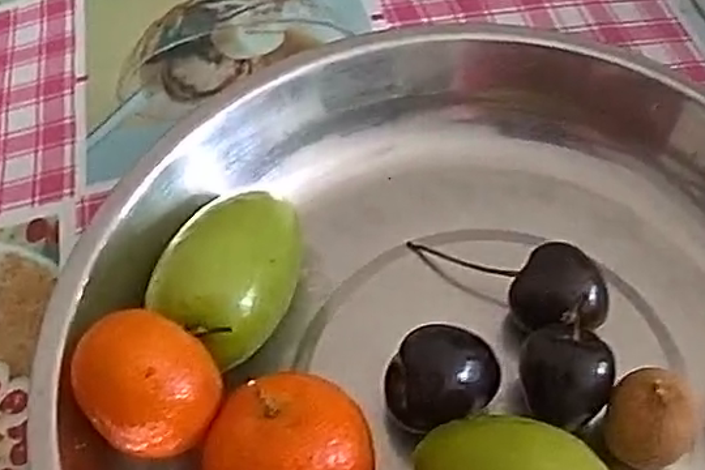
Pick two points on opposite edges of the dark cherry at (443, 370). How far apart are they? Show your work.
Real size ≈ 3.0 cm
Opposite edges: (384, 393), (494, 352)
Size in pixels = √((494 - 384)² + (393 - 352)²) = 117 px
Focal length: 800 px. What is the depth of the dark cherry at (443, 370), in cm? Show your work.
Distance from the camera = focal length × real size / size in pixels = 800 × 3.0 / 117 = 20.5 cm
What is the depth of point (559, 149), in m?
0.245
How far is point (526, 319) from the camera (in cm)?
21.2
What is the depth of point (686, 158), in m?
0.224
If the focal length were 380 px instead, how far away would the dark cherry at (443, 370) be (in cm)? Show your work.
Distance from the camera = focal length × real size / size in pixels = 380 × 3.0 / 117 = 9.7 cm
